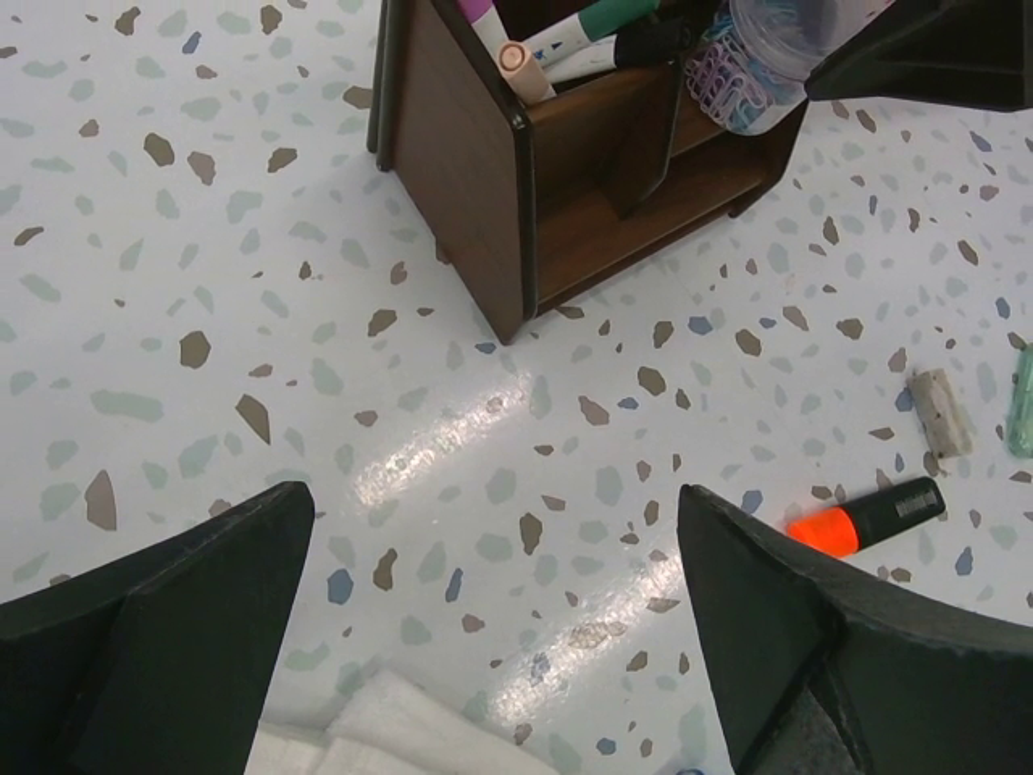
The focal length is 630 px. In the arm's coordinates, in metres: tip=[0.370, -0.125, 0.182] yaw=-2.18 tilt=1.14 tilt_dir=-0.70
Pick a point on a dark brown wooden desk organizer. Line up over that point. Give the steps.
Dark brown wooden desk organizer: at (533, 234)
Going straight down, the gripper lands at: (436, 539)
Gap right in the image ~ 0.029 m
Gap up in the image ~ 0.119 m
Image right, in the arm's axes = (cos(yaw), sin(yaw)) = (cos(-2.18), sin(-2.18)) = (-0.572, -0.820)
Image up, in the arm's axes = (-sin(yaw), cos(yaw)) = (0.820, -0.572)
Move = gap right * image right + gap up * image up = 0.029 * (-0.572, -0.820) + 0.119 * (0.820, -0.572) = (0.081, -0.092) m
Goal = tip + move = (0.370, -0.125) + (0.081, -0.092) = (0.451, -0.217) m
Length of the move = sqrt(0.081**2 + (-0.092)**2) = 0.123 m
Already lined up (within 0.02 m)? 0.123 >= 0.02, so no
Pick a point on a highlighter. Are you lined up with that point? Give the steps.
Highlighter: at (856, 525)
Going straight down, the gripper lands at: (436, 539)
Gap right in the image ~ 0.231 m
Gap up in the image ~ 0.008 m
Image right, in the arm's axes = (cos(yaw), sin(yaw)) = (cos(-2.18), sin(-2.18)) = (-0.572, -0.820)
Image up, in the arm's axes = (-sin(yaw), cos(yaw)) = (0.820, -0.572)
Move = gap right * image right + gap up * image up = 0.231 * (-0.572, -0.820) + 0.008 * (0.820, -0.572) = (-0.126, -0.194) m
Goal = tip + move = (0.370, -0.125) + (-0.126, -0.194) = (0.244, -0.319) m
Length of the move = sqrt((-0.126)**2 + (-0.194)**2) = 0.231 m
Lined up (within 0.02 m)? 0.231 >= 0.02, so no
